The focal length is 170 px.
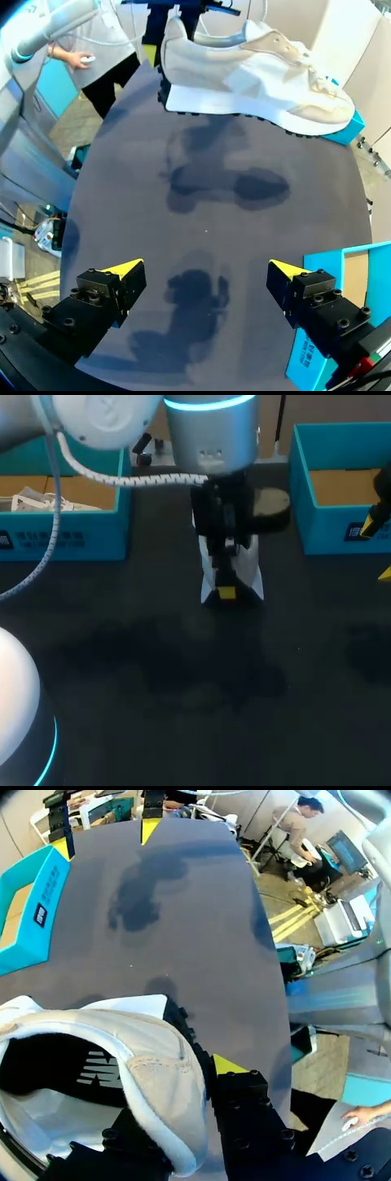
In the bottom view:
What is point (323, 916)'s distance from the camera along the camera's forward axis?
55.81 inches

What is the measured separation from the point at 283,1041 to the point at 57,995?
0.616 metres

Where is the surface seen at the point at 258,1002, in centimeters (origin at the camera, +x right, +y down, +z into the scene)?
(16.4, 4.5, 42.5)

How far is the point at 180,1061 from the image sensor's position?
0.249 ft

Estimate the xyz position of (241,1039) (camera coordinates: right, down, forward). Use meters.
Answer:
(0.114, 0.134, 0.401)

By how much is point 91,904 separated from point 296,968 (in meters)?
1.137

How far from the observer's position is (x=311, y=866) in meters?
1.277

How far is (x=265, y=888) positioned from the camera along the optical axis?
1.510 metres

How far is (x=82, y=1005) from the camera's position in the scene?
339mm

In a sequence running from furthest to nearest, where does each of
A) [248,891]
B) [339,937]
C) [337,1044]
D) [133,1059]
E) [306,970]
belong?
1. [337,1044]
2. [339,937]
3. [306,970]
4. [248,891]
5. [133,1059]

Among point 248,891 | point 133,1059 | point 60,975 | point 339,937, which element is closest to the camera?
point 133,1059

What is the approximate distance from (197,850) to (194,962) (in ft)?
1.431

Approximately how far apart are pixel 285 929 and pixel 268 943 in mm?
1262

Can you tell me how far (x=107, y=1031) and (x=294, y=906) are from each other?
82.71 inches

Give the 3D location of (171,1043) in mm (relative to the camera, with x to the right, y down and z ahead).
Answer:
(-12, 28, 82)

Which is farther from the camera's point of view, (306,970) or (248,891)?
(306,970)

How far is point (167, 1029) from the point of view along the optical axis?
3.50 inches

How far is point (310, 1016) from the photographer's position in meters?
0.657

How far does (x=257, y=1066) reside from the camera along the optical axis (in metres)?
0.398

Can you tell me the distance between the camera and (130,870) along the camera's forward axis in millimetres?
415

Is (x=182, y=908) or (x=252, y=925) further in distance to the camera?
(x=252, y=925)

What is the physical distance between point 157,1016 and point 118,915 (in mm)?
390

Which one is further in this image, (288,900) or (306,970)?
(288,900)
